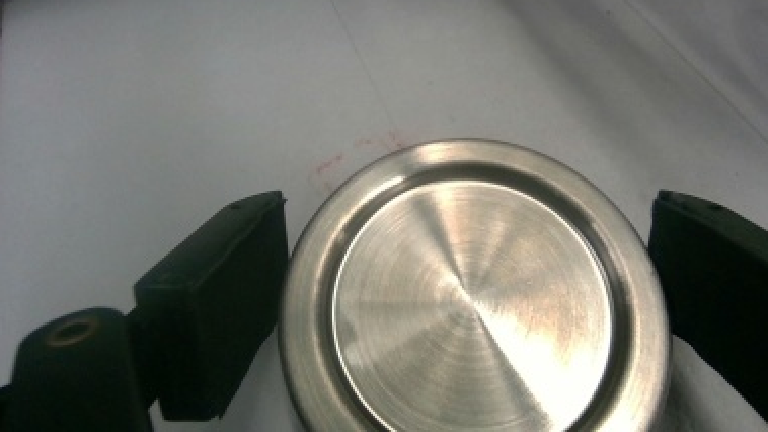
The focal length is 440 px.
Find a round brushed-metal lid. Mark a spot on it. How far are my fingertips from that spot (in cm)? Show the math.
Where the fingertips would meet: pixel (461, 213), depth ≈ 11.2 cm
Round brushed-metal lid: pixel (473, 315), depth ≈ 8.1 cm
Forward = object depth − fingertip depth = 8.1 − 11.2 = -3.1 cm
Right of the fingertips ≈ 0.0 cm
Down from the fingertips ≈ 1.7 cm
Straight-line distance = √(forward² + right² + down²) = √((-3.1)² + 0.0² + 1.7²) = 3.5 cm
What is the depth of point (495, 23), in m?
0.144
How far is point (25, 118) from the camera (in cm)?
12.7
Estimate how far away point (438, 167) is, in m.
0.095
